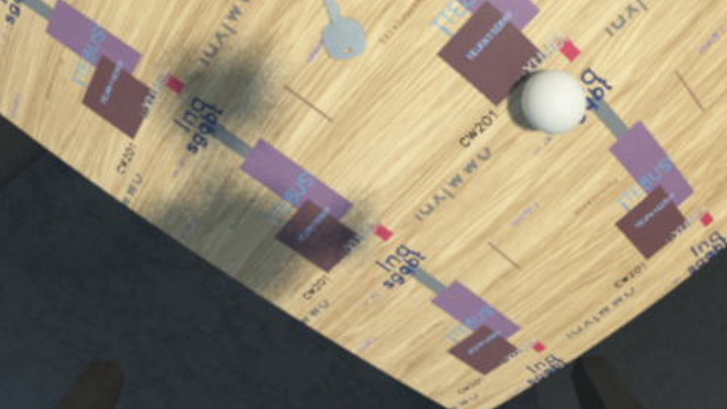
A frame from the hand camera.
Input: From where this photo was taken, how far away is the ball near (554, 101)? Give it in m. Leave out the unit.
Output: 0.269
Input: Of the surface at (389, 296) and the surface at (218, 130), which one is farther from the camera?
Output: surface at (389, 296)
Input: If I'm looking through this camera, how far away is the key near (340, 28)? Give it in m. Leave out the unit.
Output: 0.293
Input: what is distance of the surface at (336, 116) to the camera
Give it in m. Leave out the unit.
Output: 0.328
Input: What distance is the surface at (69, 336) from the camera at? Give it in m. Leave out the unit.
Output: 1.976
